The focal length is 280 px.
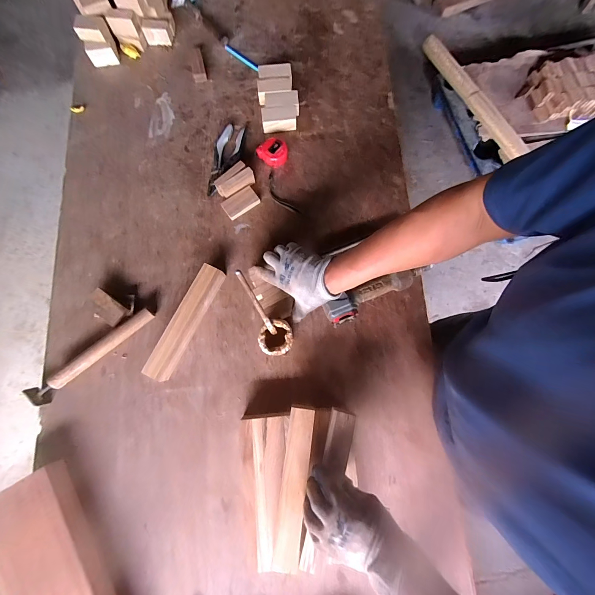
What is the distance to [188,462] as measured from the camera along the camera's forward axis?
55.9 cm

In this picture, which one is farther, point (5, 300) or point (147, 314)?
point (5, 300)

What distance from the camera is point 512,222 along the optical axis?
299 millimetres

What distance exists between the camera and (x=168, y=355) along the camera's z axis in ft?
1.839

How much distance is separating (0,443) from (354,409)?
5.187 ft

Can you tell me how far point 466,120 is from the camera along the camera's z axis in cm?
140.8

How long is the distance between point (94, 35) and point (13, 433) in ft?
5.019

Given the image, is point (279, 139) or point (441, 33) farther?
point (441, 33)

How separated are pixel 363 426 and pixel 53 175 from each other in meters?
1.843

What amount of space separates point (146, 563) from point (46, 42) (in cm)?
245.3

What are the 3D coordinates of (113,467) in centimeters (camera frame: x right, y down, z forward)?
(-35.8, 33.0, 54.8)

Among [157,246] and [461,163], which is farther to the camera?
[461,163]

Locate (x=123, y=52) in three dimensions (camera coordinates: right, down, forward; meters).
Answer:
(-0.458, -0.645, 0.744)

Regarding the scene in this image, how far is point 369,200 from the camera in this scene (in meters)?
0.675

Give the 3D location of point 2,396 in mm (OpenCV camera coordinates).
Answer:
(-1296, 435, 1243)

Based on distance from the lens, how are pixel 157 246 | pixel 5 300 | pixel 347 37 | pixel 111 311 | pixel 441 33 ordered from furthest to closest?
pixel 441 33 → pixel 5 300 → pixel 347 37 → pixel 157 246 → pixel 111 311

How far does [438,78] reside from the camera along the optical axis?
4.874 feet

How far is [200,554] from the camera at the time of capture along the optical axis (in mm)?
532

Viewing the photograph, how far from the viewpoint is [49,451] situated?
0.537 metres

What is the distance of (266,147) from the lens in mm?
669

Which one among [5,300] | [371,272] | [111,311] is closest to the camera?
[371,272]

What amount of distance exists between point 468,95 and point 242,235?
1506mm

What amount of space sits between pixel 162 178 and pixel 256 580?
0.850 metres
